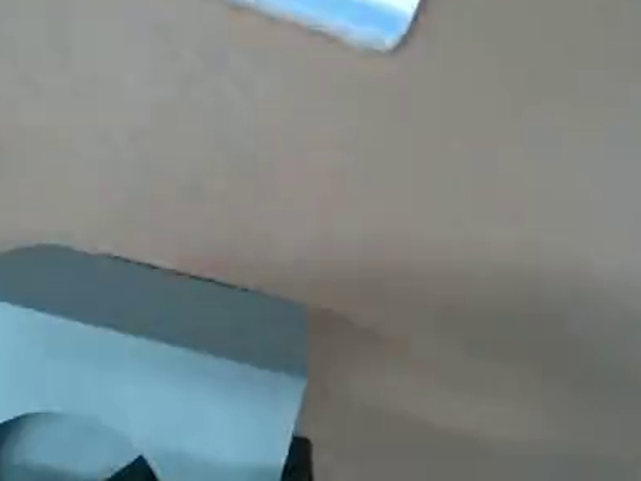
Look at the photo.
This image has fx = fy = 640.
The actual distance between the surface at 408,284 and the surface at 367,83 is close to 74mm.
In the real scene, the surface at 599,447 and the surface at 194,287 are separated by 163mm, point to point.
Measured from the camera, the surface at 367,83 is 231mm away.
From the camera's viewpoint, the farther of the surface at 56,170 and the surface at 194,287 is the surface at 56,170.
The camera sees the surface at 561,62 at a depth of 231mm.
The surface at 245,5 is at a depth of 228mm.
